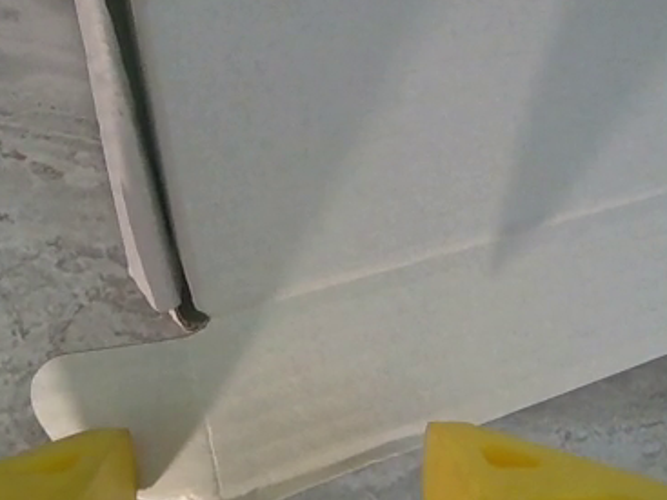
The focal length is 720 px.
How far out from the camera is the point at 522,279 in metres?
0.143

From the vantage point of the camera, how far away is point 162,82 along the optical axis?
0.116m

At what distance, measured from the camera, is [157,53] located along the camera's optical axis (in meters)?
0.115

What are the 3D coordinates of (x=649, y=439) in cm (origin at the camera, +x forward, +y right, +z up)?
(18.2, 7.5, -4.5)

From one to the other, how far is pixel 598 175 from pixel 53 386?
0.112 metres

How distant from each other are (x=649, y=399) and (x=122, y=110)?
0.141 meters

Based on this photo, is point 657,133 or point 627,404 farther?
point 627,404

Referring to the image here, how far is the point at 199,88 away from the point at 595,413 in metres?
0.119

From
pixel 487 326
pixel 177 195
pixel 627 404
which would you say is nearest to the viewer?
pixel 177 195

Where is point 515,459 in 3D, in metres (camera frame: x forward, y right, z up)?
(0.083, 0.020, -0.023)

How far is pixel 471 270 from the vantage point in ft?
0.454

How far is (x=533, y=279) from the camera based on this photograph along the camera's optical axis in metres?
0.144

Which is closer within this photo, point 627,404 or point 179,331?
point 179,331

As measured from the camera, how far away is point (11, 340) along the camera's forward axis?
12.1 cm

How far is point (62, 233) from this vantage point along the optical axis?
0.122 meters

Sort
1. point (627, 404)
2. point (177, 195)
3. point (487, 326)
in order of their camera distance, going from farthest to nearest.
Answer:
1. point (627, 404)
2. point (487, 326)
3. point (177, 195)

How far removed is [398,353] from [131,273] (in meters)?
0.051

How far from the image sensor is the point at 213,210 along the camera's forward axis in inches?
4.71

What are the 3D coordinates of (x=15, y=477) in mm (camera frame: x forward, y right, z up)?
(75, -34, -24)

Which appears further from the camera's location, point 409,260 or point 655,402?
point 655,402

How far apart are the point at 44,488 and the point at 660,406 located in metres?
0.154

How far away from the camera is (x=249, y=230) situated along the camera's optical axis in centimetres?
12.2

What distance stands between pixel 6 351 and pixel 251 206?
5.0cm
